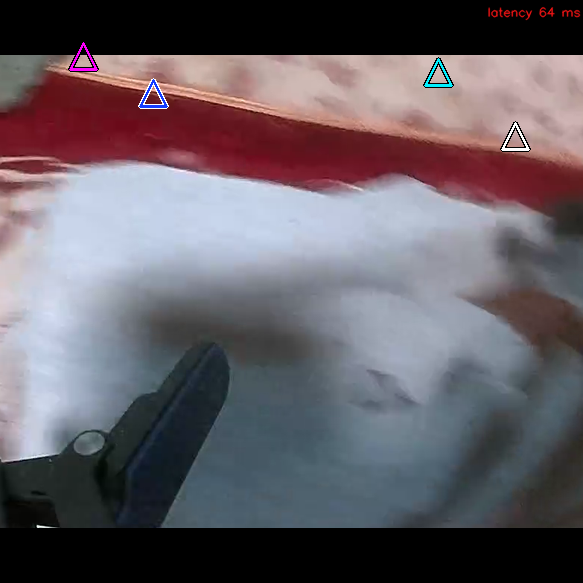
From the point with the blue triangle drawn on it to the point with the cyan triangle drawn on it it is 288 millimetres.
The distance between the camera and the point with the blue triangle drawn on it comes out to 378 millimetres.
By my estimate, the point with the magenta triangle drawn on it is 356 millimetres from the camera.
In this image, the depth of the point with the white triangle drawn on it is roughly 455 millimetres.
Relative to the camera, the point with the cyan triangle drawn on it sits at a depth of 415 millimetres.
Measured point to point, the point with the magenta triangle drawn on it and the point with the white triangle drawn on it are 473 millimetres apart.
